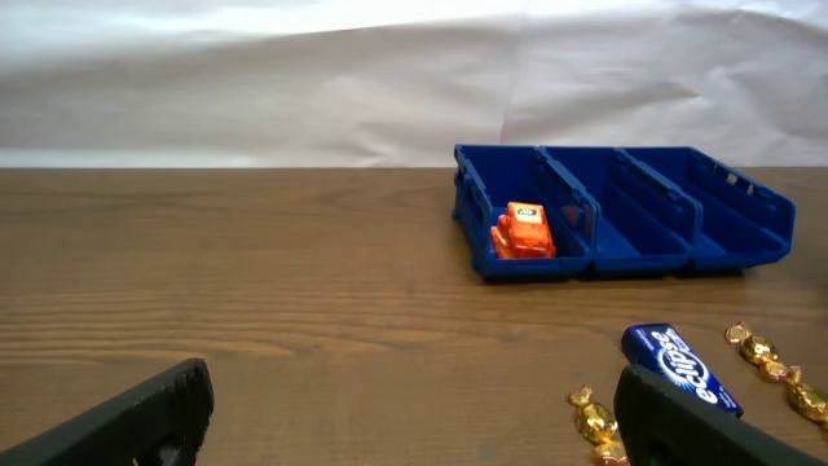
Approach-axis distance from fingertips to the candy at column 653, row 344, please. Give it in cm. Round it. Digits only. 18
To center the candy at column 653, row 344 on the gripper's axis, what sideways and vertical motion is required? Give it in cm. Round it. 17 right / 13 down
